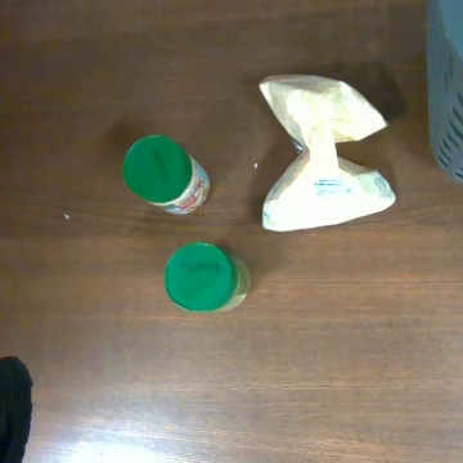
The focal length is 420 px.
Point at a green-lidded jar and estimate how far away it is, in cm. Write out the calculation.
Pixel: (206, 272)
Edge pixels: (207, 243), (207, 311)
Size in pixels = 311 - 243 = 68 px
Physical size ≈ 6.3 cm
Depth = focal length * physical size / size in pixels = 420 * 6.3 / 68 = 38.9 cm
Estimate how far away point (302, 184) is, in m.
0.42
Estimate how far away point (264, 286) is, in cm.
46.5
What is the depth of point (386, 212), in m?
0.46
